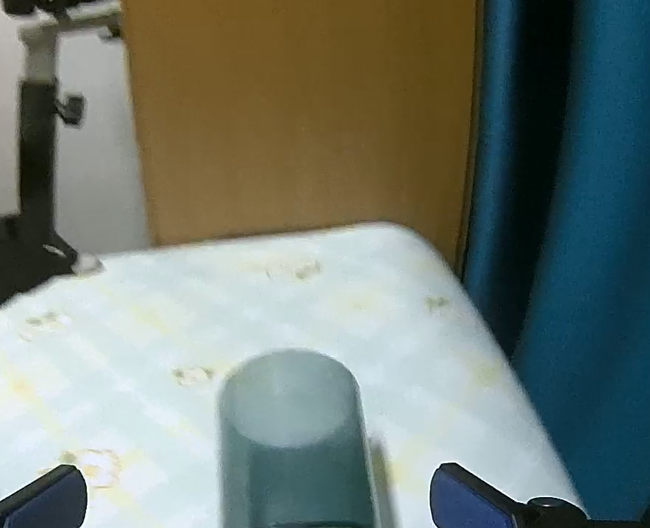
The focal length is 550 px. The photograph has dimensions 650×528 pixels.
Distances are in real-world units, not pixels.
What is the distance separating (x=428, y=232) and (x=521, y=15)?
224 millimetres

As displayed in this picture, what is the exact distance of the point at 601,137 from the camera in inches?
14.02

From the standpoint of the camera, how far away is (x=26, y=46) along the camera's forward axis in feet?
2.176

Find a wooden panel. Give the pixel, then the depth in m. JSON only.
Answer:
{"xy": [299, 32], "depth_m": 0.429}

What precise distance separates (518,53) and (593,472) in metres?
0.341

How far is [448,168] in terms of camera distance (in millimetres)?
496

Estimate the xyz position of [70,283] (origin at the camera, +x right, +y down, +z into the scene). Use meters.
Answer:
(-0.207, 0.012, 0.417)

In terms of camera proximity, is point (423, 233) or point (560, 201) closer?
point (560, 201)

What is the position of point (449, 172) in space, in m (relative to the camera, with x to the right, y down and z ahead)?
(0.115, -0.086, 0.498)

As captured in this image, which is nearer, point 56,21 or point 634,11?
point 634,11

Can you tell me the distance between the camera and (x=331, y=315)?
1.212 feet

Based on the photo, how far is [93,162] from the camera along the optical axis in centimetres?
101.8

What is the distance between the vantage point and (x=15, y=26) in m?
0.882

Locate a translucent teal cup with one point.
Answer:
(295, 473)

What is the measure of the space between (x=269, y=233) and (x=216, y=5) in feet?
0.700

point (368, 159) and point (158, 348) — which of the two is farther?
point (368, 159)

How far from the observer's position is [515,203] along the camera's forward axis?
47.2 centimetres

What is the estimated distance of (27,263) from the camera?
434mm

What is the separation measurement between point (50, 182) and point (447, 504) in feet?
2.687
